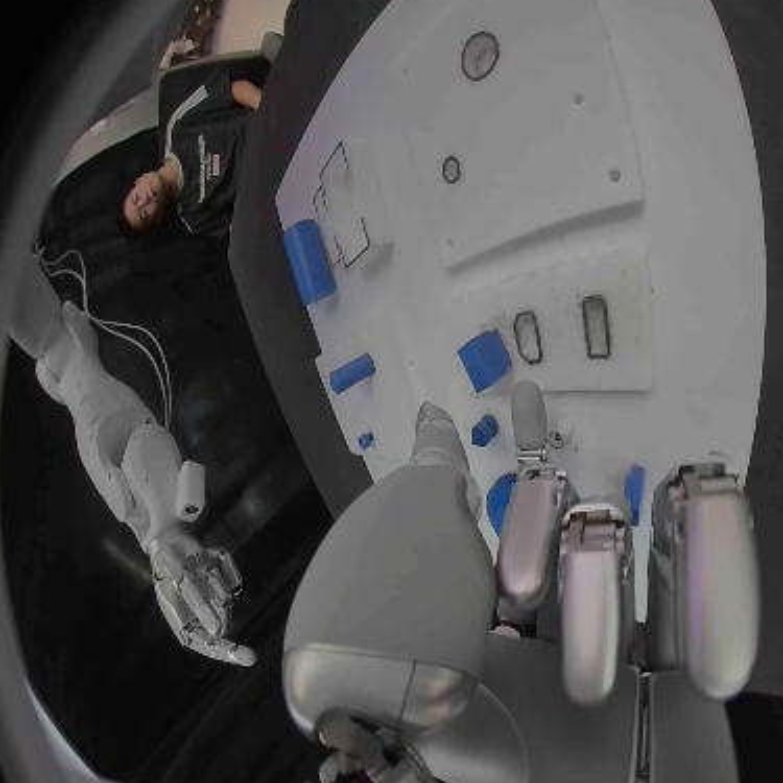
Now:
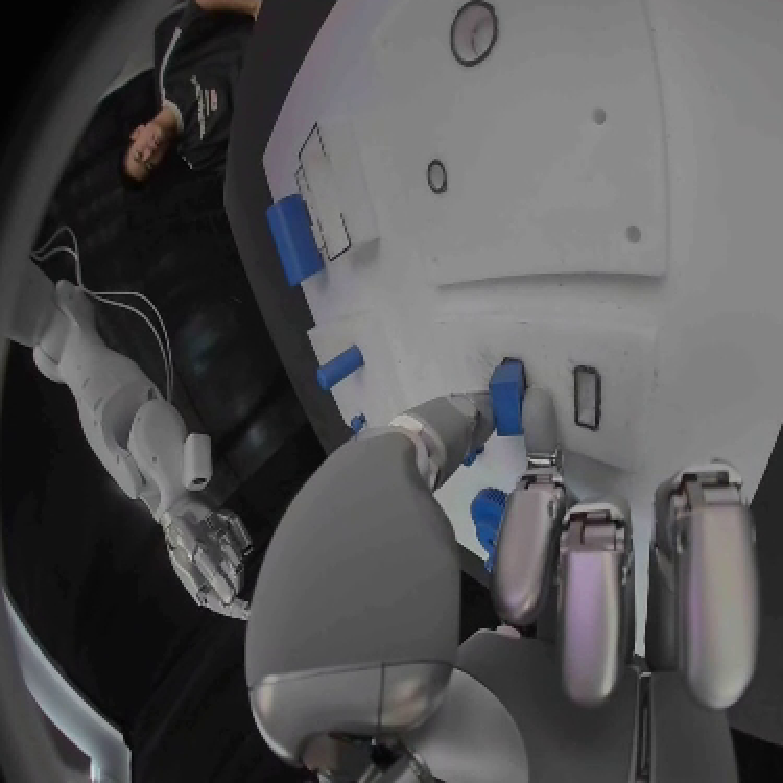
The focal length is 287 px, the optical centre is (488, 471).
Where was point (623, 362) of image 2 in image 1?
[623, 281]
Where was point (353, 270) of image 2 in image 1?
[366, 281]
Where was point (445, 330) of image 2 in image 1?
[459, 306]
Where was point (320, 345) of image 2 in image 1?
[329, 364]
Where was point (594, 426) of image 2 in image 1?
[605, 354]
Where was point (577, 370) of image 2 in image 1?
[585, 303]
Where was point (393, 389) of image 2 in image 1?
[403, 392]
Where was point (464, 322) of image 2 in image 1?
[477, 291]
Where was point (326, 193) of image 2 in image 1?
[345, 206]
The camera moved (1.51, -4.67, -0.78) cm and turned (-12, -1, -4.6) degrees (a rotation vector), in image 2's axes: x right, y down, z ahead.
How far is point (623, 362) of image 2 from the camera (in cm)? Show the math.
Same point in image 1: (623, 281)
Lens distortion: too large to triangulate
Depth ≈ 9.3 cm
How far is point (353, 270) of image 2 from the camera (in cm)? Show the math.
Same point in image 1: (366, 281)
Lens distortion: too large to triangulate
Depth ≈ 17.0 cm
